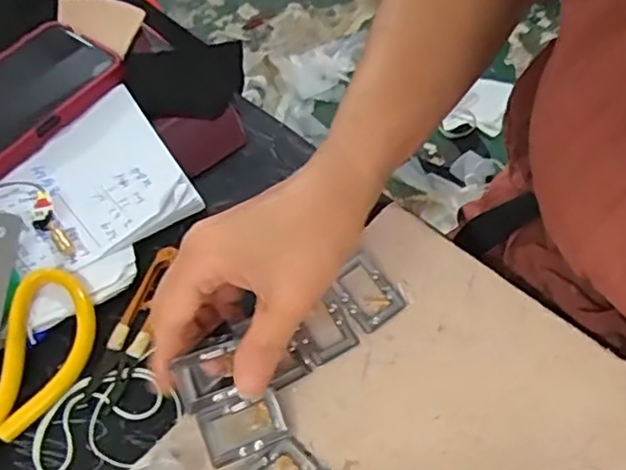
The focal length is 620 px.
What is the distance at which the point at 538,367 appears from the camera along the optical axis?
31.9 cm

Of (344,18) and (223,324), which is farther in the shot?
(344,18)

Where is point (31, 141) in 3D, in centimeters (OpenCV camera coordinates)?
(-19.2, -6.2, 45.9)

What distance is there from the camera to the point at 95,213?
16.95 inches

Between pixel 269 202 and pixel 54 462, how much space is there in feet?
0.644

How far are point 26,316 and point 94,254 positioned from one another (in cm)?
5.5

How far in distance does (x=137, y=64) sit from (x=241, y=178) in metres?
0.136

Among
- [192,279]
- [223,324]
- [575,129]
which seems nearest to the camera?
[575,129]

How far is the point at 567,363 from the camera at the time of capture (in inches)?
12.53

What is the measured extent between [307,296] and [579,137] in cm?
13.9

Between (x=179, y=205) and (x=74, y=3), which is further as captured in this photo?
(x=74, y=3)

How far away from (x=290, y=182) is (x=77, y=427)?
0.627 feet

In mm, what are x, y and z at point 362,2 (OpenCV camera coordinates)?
(138, -610, 1718)

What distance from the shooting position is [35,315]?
39.6 centimetres

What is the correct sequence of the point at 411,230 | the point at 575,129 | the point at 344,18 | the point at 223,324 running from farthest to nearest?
the point at 344,18, the point at 411,230, the point at 223,324, the point at 575,129

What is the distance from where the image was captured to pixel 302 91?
1.525m

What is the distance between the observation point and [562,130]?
25.7 centimetres

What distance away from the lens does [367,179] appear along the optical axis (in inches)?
12.43

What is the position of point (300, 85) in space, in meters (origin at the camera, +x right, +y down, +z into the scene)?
(-0.024, -0.351, 1.538)

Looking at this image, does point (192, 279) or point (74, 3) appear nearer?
point (192, 279)

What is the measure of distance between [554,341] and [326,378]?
0.126 m

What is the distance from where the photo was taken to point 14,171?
1.481 ft

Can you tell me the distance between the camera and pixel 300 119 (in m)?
1.484
